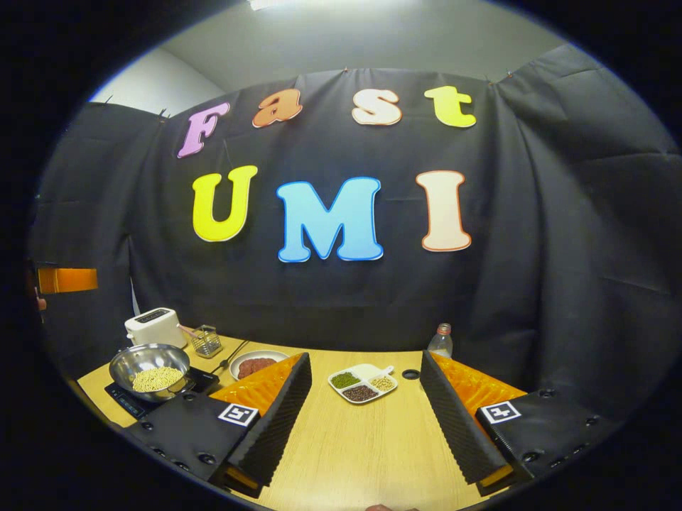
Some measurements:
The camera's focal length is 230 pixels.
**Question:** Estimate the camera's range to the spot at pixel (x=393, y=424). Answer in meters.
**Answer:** Maybe 0.352 meters.

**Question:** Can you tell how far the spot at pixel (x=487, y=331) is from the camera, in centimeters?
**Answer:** 63.0 centimeters from the camera.

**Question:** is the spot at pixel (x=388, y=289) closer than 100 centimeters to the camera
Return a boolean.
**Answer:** true

